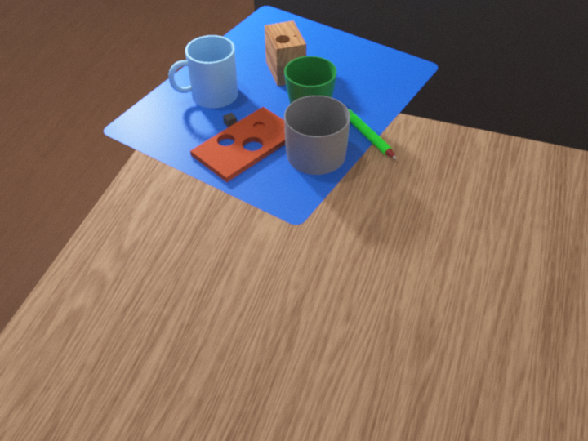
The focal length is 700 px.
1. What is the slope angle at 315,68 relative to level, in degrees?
83
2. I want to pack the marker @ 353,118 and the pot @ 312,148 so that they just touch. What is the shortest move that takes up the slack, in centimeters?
4.2
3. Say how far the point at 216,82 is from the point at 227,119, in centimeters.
6.9
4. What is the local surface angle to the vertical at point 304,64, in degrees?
6
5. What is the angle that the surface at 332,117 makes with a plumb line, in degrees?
1
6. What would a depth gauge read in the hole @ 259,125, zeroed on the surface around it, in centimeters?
0.5
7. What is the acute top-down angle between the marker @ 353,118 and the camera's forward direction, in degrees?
31
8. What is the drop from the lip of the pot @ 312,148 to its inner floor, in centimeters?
7.6
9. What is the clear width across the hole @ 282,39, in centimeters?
2.6
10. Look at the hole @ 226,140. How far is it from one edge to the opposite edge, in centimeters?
3.1
